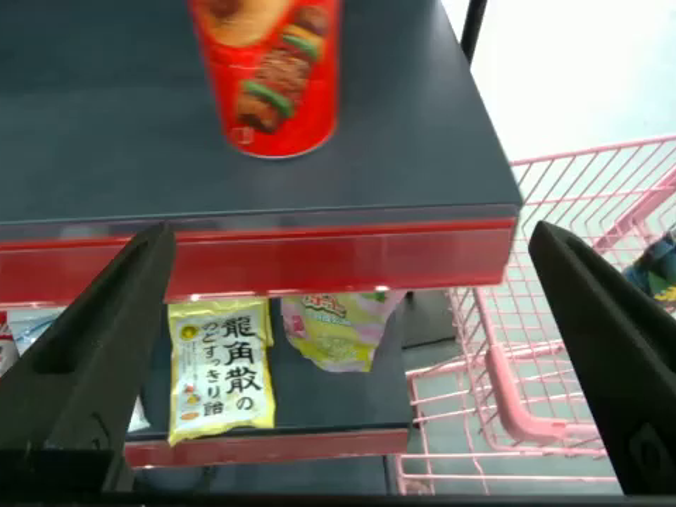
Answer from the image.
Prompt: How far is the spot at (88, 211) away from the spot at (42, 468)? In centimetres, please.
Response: Around 17.7 centimeters.

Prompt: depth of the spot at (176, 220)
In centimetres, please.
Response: Around 21.1 centimeters.

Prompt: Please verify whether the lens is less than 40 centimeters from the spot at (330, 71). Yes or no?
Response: Yes.

